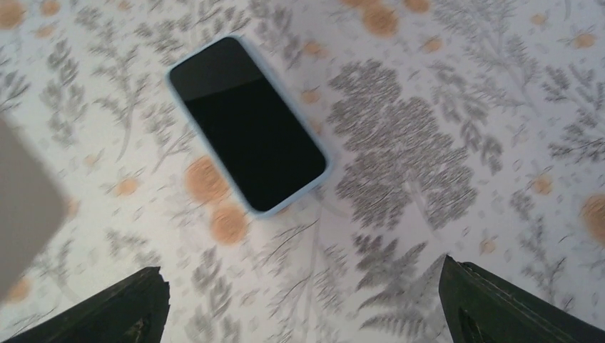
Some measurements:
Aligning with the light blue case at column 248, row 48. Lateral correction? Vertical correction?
About 5.4 cm left and 5.7 cm up.
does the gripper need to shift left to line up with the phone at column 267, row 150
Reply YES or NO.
YES
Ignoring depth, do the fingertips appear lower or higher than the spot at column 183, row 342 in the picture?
In the picture, the fingertips appear higher than the spot at column 183, row 342.
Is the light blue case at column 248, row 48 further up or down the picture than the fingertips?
In the picture, the light blue case at column 248, row 48 appears further up.
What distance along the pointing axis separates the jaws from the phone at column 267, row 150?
The phone at column 267, row 150 is 14.8 cm ahead.
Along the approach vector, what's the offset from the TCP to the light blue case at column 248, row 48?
20.6 cm more.
